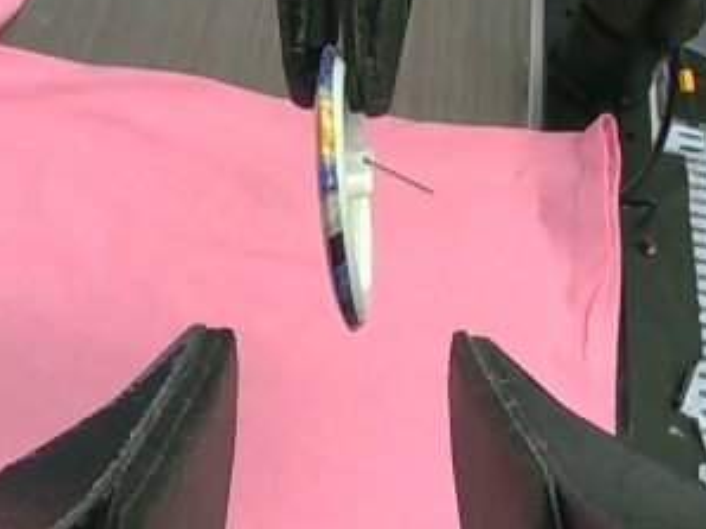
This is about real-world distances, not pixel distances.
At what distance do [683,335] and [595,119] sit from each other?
15.4 cm

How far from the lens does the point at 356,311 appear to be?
136 mm

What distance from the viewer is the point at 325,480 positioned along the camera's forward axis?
0.47m

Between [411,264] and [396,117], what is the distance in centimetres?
10.7

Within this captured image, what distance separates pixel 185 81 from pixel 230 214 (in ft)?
0.32

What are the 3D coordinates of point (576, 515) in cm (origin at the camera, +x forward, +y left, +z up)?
(7.5, -1.8, -2.0)

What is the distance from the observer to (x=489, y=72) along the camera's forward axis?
0.62 metres

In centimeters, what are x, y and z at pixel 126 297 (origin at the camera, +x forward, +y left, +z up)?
(50.4, 12.2, -1.8)

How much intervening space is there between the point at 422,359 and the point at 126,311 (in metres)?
0.16

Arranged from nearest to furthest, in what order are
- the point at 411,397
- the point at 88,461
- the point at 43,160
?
the point at 88,461
the point at 411,397
the point at 43,160

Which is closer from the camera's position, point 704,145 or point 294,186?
point 294,186

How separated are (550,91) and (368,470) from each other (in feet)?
0.94

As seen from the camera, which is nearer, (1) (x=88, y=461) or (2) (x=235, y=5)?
(1) (x=88, y=461)

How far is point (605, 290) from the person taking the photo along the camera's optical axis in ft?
1.75

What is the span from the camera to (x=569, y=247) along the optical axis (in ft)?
1.80

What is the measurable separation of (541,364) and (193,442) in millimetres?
425

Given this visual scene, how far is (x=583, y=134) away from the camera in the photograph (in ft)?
1.92

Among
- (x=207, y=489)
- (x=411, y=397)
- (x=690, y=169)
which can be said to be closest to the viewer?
(x=207, y=489)

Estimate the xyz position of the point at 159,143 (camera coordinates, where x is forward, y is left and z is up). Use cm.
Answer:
(55.4, 11.5, 7.2)

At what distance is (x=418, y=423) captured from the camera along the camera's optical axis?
0.49 meters

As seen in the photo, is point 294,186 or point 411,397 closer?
point 411,397

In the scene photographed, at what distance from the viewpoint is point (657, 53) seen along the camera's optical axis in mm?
554

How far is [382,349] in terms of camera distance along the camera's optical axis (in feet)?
1.66
